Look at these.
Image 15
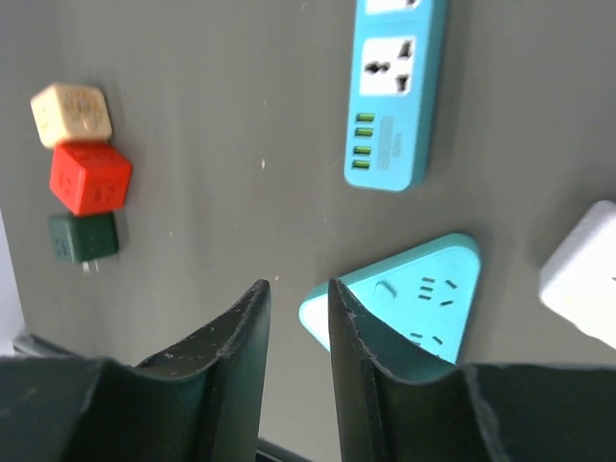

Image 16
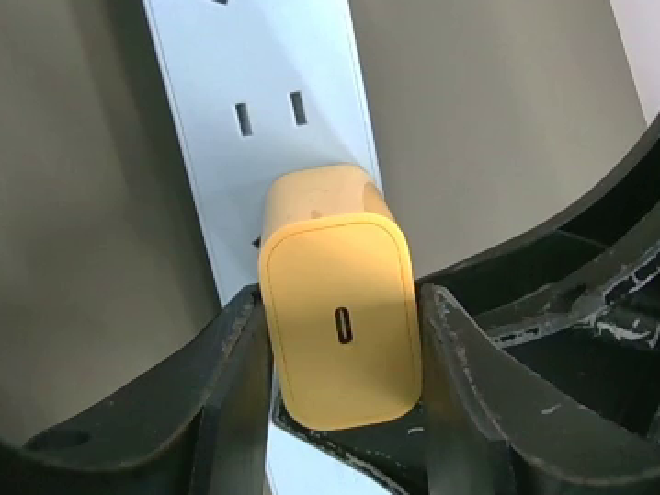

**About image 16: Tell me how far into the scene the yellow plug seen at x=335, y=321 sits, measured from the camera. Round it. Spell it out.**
Thirteen centimetres.

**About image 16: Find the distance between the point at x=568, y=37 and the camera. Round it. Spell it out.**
Thirty-three centimetres.

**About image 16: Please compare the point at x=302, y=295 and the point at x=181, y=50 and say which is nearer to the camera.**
The point at x=302, y=295.

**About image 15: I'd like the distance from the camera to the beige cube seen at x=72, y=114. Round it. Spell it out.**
Forty centimetres.

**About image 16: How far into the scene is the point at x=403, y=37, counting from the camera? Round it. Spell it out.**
Twenty-five centimetres.

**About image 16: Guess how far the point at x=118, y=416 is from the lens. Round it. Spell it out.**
Eight centimetres.

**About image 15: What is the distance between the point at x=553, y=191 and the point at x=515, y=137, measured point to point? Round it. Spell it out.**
Four centimetres.

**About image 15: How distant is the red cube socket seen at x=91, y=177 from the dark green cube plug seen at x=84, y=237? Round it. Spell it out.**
Nine centimetres.

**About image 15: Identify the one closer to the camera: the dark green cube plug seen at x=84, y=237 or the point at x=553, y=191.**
The point at x=553, y=191.

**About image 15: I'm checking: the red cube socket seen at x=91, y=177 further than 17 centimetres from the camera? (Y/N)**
Y.

